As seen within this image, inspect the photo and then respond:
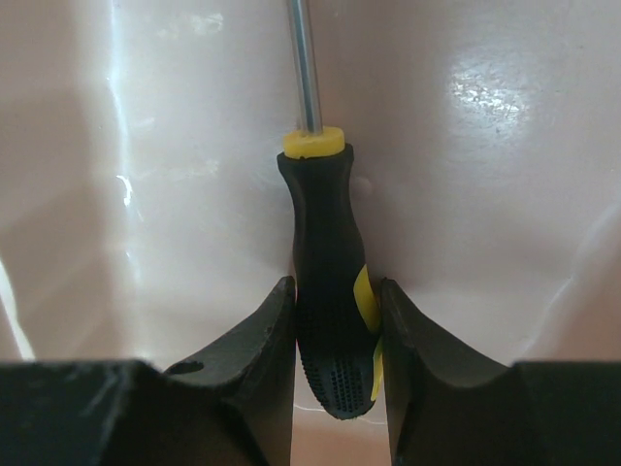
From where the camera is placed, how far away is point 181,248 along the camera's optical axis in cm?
15.5

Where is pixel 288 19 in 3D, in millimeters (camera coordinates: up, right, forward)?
(54, -5, 107)

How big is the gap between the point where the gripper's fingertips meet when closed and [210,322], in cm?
6.0

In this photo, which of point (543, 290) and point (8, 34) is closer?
point (8, 34)

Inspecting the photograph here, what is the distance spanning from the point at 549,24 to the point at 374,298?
0.090 metres

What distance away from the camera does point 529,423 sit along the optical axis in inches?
1.21

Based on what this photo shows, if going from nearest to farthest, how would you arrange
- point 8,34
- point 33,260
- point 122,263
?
1. point 8,34
2. point 33,260
3. point 122,263

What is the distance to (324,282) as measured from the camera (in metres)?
0.123

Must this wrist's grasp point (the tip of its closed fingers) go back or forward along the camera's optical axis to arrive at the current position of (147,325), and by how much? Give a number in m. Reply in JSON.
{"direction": "forward", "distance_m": 0.031}

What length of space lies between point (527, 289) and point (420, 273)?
3.8 cm

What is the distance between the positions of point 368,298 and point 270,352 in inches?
1.95

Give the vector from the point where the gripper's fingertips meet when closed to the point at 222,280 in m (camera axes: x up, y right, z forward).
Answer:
(0.001, -0.044, 0.011)

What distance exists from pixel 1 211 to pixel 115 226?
1.36 inches

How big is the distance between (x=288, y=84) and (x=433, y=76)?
0.040m

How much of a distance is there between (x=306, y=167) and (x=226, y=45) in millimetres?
40

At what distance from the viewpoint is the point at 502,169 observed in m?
0.121

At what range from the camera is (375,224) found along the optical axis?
13.6 centimetres

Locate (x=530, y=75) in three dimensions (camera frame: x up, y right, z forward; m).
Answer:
(0.042, 0.058, 0.107)

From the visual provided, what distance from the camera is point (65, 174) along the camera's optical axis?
0.444 ft

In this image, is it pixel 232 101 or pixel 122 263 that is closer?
pixel 232 101

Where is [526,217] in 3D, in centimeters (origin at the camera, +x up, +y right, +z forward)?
(0.5, 6.9, 12.8)

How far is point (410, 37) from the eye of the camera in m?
0.107

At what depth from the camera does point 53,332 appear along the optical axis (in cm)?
15.2

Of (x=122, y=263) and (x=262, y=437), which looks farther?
(x=122, y=263)

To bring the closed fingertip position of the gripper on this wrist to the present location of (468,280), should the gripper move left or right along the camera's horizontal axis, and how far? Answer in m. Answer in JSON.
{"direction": "right", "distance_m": 0.044}

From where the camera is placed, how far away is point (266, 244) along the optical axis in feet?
0.486

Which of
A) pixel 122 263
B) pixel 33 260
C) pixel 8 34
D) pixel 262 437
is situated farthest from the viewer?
pixel 122 263
